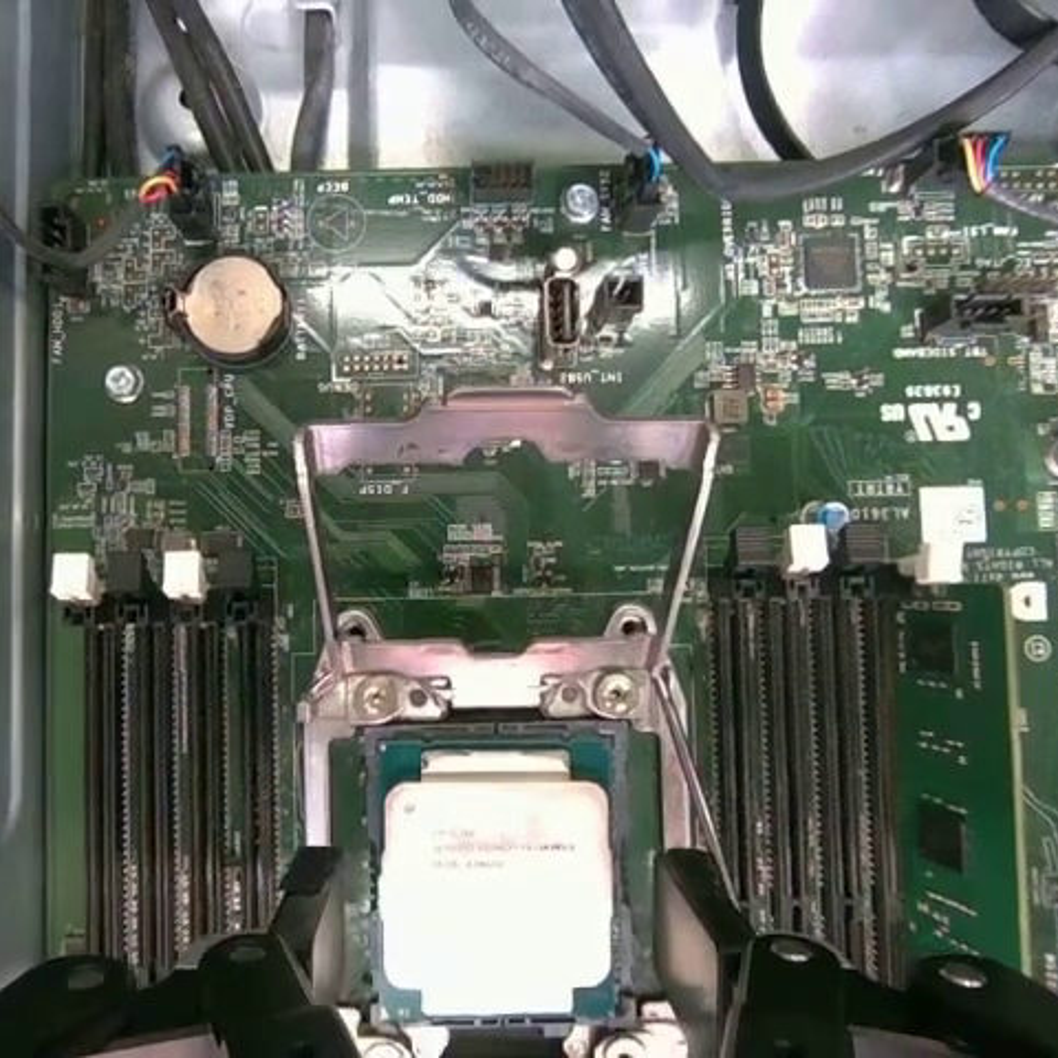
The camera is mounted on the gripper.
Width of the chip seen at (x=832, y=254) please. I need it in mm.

~11 mm.

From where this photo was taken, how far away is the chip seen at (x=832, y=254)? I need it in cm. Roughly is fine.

~18 cm.

